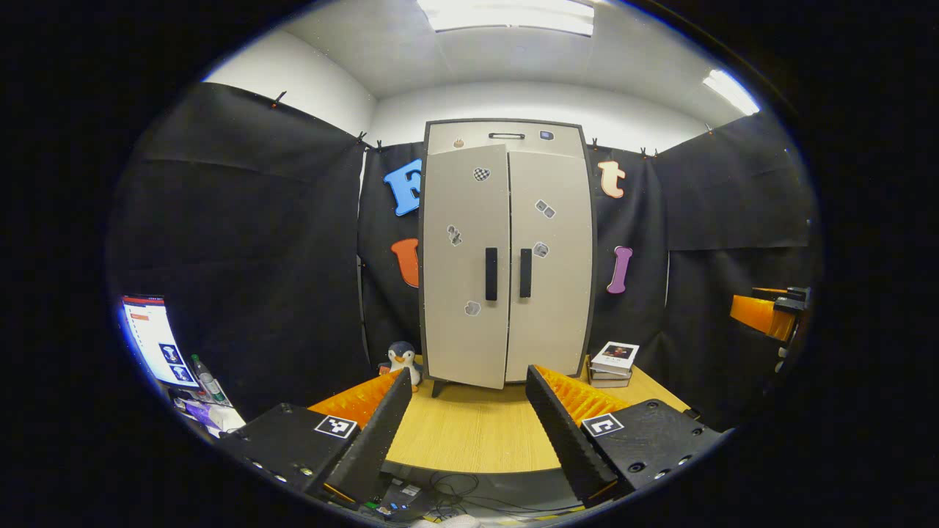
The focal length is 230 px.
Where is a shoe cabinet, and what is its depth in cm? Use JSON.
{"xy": [506, 257], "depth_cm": 43.8}
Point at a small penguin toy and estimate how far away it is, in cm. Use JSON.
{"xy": [401, 359], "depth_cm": 61.6}
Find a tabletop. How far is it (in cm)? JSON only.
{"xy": [469, 433], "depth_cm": 45.1}
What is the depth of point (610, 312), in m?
0.85
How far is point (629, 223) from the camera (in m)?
0.82
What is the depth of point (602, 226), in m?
0.86
